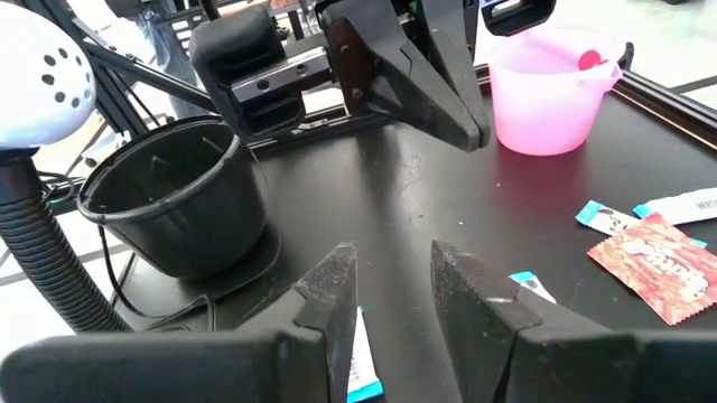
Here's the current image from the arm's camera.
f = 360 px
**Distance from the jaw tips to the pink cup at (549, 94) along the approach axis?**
31.5cm

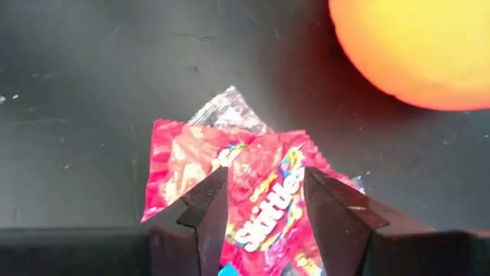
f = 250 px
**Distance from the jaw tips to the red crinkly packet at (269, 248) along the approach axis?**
1.1cm

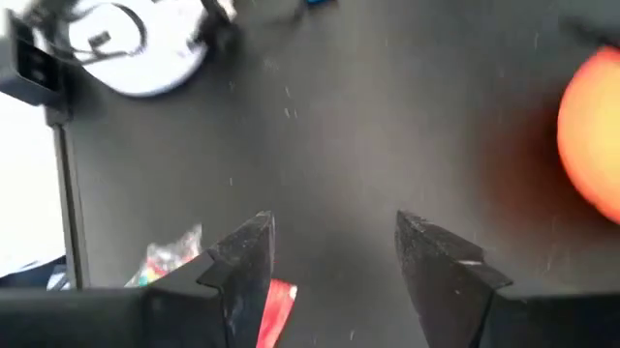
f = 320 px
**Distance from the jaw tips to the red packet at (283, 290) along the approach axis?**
10.3cm

